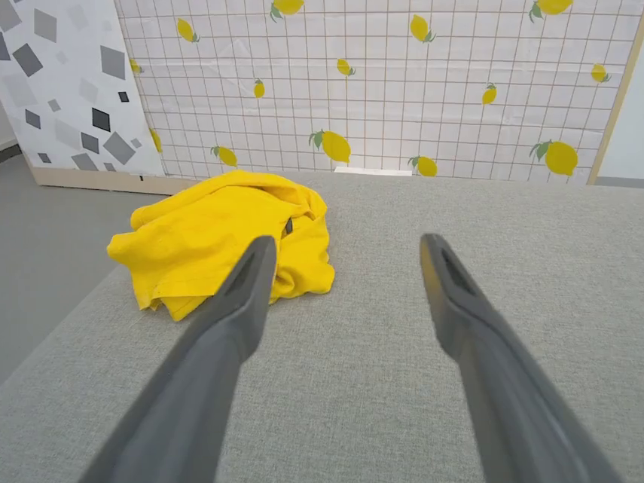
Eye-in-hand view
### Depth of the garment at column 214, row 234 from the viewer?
About 11.4 inches.

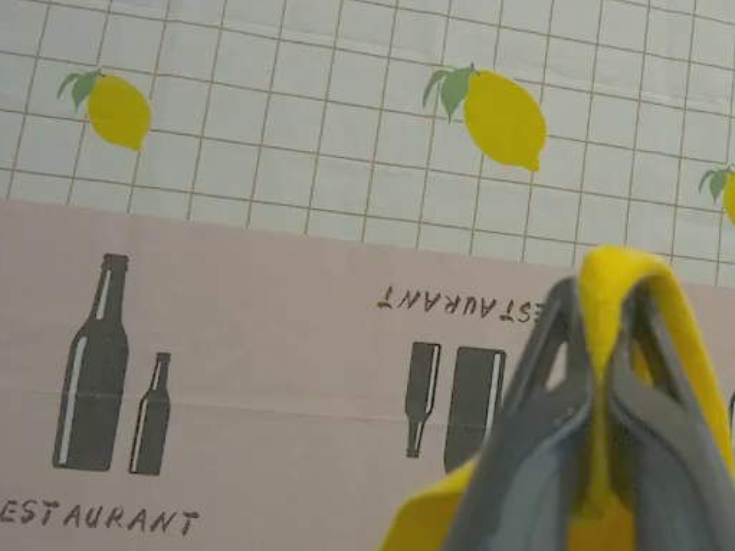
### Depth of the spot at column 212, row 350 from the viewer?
About 25.4 inches.

